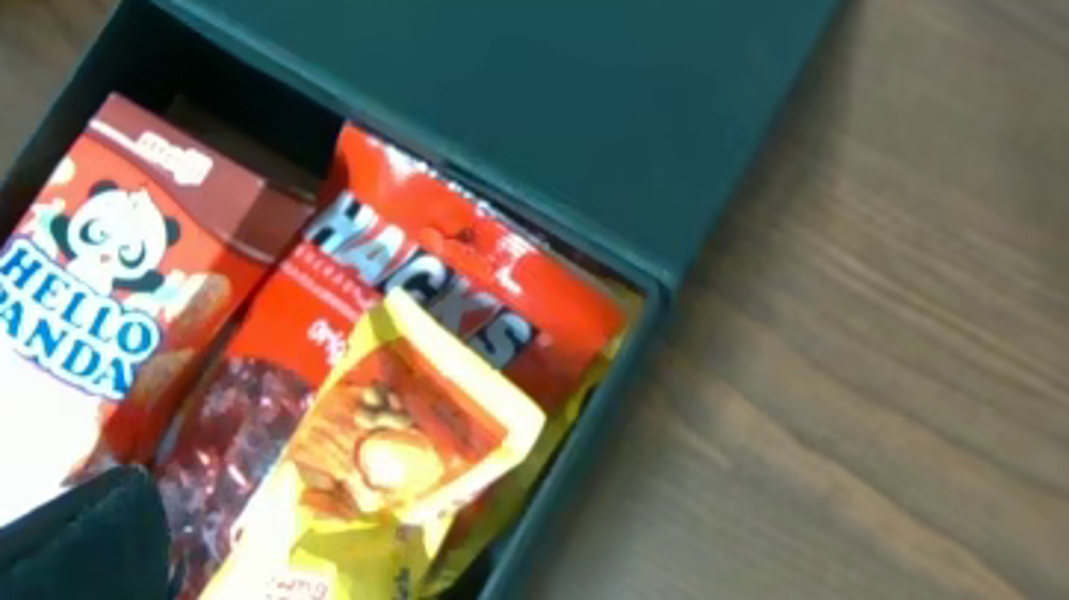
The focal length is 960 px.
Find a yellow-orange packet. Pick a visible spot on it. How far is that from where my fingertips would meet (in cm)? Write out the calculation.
Where the fingertips would meet: pixel (615, 539), depth ≈ 9.5 cm
Yellow-orange packet: pixel (420, 427), depth ≈ 26.3 cm
Forward = object depth - fingertip depth = 26.3 - 9.5 = 16.8 cm
Right of the fingertips ≈ -5.4 cm
Down from the fingertips ≈ 3.1 cm
Straight-line distance = √(forward² + right² + down²) = √(16.8² + (-5.4)² + 3.1²) = 17.9 cm
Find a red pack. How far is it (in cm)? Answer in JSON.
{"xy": [149, 237], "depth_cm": 28.5}
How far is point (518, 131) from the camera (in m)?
0.29
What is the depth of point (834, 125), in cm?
36.0
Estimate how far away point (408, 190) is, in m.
0.31
